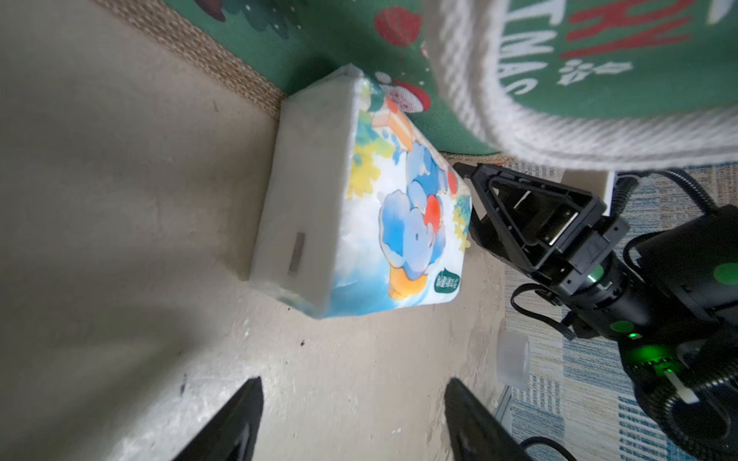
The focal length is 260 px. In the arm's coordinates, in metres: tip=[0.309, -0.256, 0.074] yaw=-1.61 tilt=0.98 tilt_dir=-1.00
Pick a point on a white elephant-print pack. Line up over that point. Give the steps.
White elephant-print pack: pixel (398, 223)
Going straight down, the gripper lands at: (273, 333)
Error right in the picture ≈ 0.027 m
Error up in the picture ≈ 0.052 m
Picture right, in the arm's axes = (cos(yaw), sin(yaw)) = (cos(-1.61), sin(-1.61)) = (-0.039, -0.999)
Picture up, in the arm's axes = (-sin(yaw), cos(yaw)) = (0.999, -0.039)
Move = error right × picture right + error up × picture up = 0.027 × (-0.039, -0.999) + 0.052 × (0.999, -0.039) = (0.051, -0.029) m
Target = tip + move = (0.309, -0.256) + (0.051, -0.029) = (0.360, -0.285) m
Distance to move = √(0.051² + (-0.029)²) = 0.059 m
Lined up already (within 0.02 m)? 0.059 ≥ 0.02, so no
